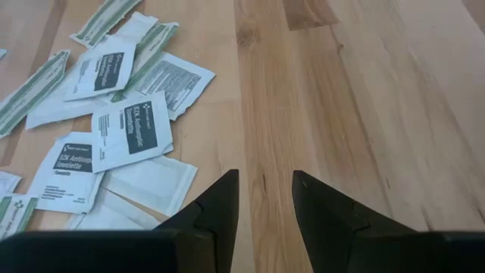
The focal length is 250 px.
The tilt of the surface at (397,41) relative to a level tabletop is 0°.
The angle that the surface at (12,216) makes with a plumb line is 89°.
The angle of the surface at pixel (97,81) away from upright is 87°.
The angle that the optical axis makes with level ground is 64°.
